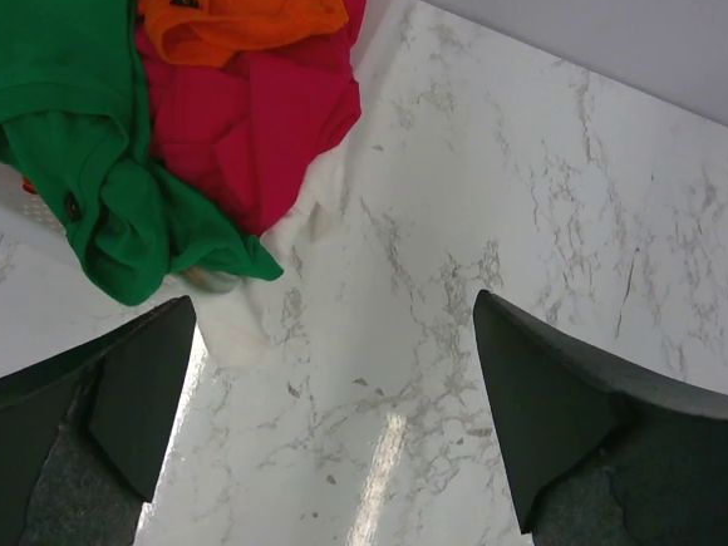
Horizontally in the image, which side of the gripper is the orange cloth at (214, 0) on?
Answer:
Left.
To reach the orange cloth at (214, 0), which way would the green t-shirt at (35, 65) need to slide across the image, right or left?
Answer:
Right.
